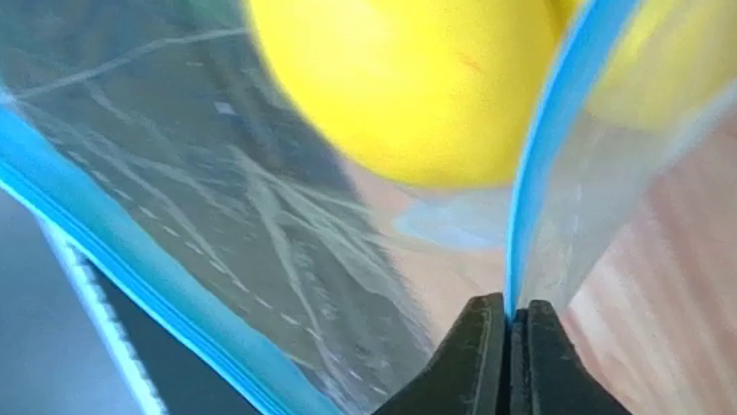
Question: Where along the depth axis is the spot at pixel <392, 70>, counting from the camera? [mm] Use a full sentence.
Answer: Relative to the camera, the spot at pixel <392, 70> sits at a depth of 181 mm.

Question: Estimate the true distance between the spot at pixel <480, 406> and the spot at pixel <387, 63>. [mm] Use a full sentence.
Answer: A straight line from the spot at pixel <480, 406> to the spot at pixel <387, 63> would be 101 mm long.

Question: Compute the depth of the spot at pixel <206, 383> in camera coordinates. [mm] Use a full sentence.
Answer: The spot at pixel <206, 383> appears at a camera distance of 455 mm.

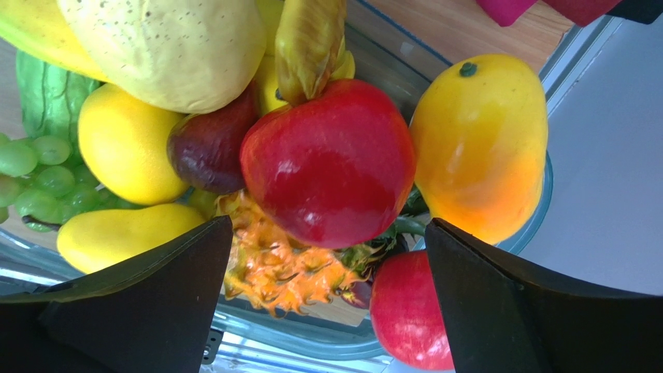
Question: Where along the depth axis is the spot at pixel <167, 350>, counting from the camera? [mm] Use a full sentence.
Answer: Relative to the camera, the spot at pixel <167, 350> sits at a depth of 93 mm.

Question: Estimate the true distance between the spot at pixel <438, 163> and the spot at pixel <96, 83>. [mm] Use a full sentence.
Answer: A straight line from the spot at pixel <438, 163> to the spot at pixel <96, 83> would be 213 mm long.

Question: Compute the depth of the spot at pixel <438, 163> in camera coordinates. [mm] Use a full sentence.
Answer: The spot at pixel <438, 163> appears at a camera distance of 167 mm.

